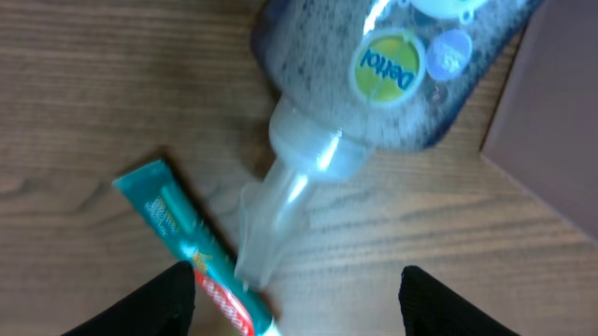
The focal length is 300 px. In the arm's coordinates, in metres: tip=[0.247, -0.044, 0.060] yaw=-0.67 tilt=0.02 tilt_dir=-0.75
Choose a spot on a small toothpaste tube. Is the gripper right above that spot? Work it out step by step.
Small toothpaste tube: at (148, 186)
Where the gripper would land: (296, 173)
Offset right in the image ≈ -0.074 m
Offset up in the image ≈ -0.004 m
Image right, in the arm's axes = (cos(yaw), sin(yaw)) = (cos(-0.67), sin(-0.67)) = (0.784, -0.621)
Image up, in the arm's axes = (-sin(yaw), cos(yaw)) = (0.621, 0.784)
Move = offset right · image right + offset up · image up = -0.074 · (0.784, -0.621) + (-0.004) · (0.621, 0.784) = (-0.060, 0.043) m
Target = tip + move = (0.247, -0.044) + (-0.060, 0.043) = (0.187, -0.001) m
Distance to move = √((-0.060)² + 0.043²) = 0.074 m
Lined up (within 0.02 m)? 0.074 ≥ 0.02, so no
